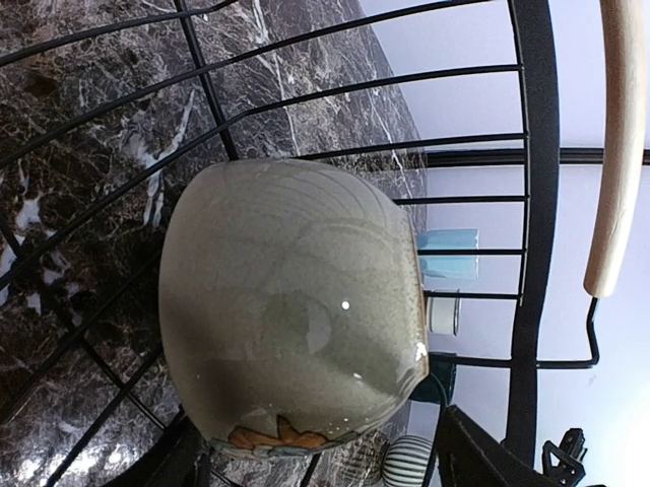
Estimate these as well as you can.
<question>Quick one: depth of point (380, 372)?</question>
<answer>Around 83 millimeters.</answer>
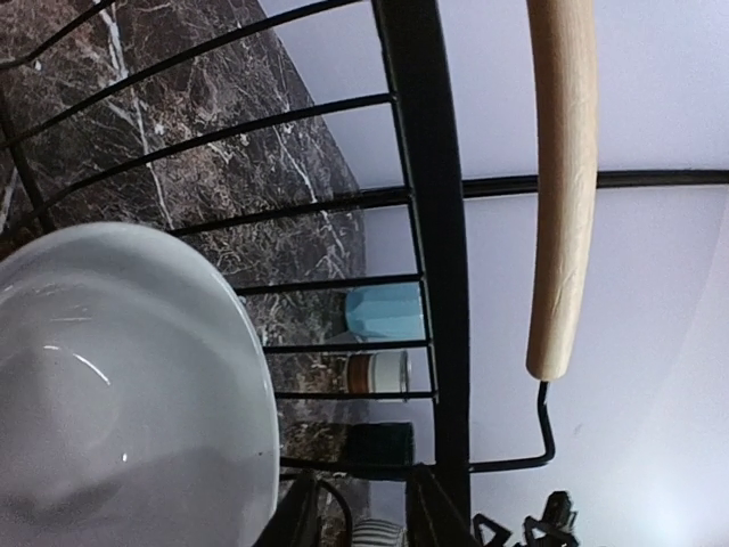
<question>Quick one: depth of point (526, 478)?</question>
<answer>Around 615 millimeters.</answer>
